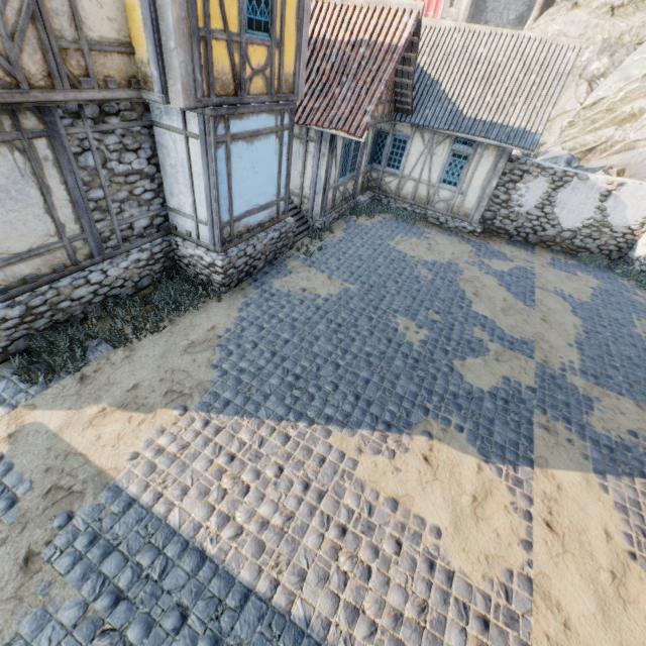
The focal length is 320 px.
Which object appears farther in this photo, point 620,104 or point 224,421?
point 620,104

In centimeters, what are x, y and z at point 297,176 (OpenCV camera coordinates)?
(-88, -504, 1109)

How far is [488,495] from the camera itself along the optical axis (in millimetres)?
5301

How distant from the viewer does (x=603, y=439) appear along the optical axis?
649 cm

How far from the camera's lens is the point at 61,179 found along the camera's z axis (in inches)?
224

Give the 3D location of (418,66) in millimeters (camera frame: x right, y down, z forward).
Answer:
(3668, -9879, 12422)

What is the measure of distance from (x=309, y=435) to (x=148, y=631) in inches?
120

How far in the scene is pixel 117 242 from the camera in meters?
7.10

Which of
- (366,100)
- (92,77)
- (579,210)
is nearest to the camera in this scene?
(92,77)

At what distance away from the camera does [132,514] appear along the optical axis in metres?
4.41

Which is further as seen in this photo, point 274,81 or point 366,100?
point 366,100

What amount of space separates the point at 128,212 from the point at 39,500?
5.53 metres

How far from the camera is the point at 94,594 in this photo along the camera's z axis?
3762 millimetres

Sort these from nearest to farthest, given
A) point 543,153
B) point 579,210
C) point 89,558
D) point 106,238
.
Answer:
point 89,558
point 106,238
point 579,210
point 543,153

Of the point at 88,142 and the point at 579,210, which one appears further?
the point at 579,210

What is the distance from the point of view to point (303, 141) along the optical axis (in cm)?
1036

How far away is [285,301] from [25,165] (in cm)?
537

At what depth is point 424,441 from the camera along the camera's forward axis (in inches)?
232

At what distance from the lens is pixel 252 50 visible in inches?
252

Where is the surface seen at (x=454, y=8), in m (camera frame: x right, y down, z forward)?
(13.89, -33.16, 34.06)

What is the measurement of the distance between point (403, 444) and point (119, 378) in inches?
210

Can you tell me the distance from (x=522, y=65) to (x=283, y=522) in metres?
15.6

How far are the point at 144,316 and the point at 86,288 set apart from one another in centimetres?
121
